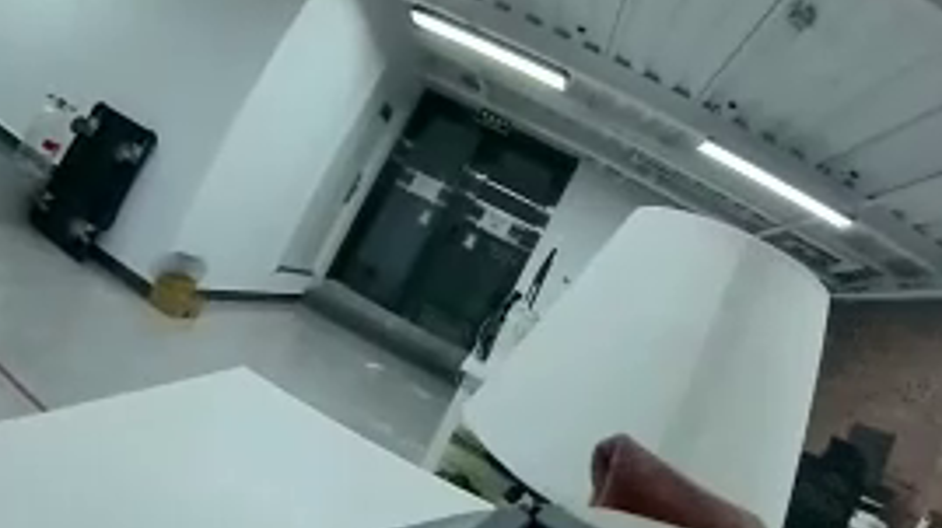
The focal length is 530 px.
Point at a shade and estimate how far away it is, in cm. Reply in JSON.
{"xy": [677, 365], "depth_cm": 24.0}
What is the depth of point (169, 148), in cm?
275.4
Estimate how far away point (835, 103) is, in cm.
272.9
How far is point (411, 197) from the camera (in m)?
4.392
